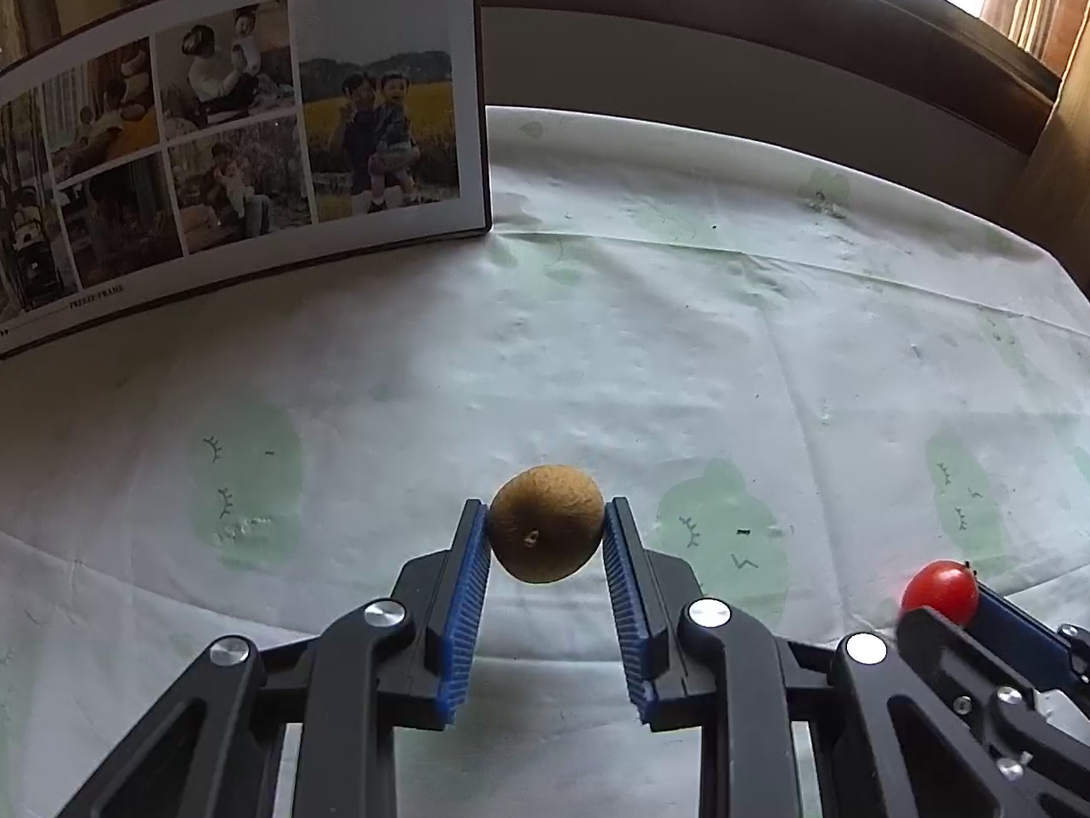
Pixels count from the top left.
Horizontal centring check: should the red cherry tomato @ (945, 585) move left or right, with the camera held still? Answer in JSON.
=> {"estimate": "left"}
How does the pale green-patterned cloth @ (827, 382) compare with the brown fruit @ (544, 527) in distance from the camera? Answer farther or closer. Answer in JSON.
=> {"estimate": "farther"}
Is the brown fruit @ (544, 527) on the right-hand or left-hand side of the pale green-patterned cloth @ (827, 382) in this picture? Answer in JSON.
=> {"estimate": "left"}
